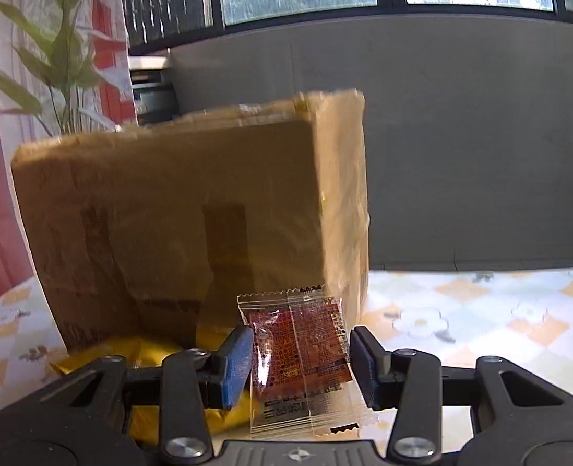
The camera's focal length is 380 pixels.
Check whether the camera can see a checked flower cloth. Answer yes or no. yes
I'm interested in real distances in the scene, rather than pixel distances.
Compute the norm of the vector from the spot at pixel (284, 47) to the spot at pixel (48, 353). No need to be exact. Reply in plain English. About 131 cm apart.
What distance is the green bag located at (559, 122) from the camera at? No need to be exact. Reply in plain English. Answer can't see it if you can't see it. can't see it
i need the depth for the spot at pixel (263, 327)
No need to be exact. Reply in plain English. Looks like 13 cm.
